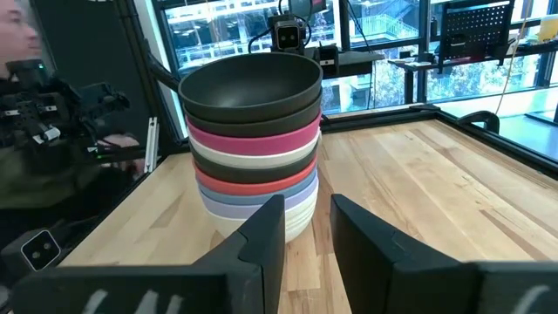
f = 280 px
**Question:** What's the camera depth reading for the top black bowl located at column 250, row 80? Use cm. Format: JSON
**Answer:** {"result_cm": 35.7}

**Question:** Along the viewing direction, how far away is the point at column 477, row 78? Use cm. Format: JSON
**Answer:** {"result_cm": 347.1}

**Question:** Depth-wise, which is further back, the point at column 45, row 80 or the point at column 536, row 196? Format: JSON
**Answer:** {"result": "point at column 45, row 80"}

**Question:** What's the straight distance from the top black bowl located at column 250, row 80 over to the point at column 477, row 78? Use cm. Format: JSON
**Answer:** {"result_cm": 404.2}

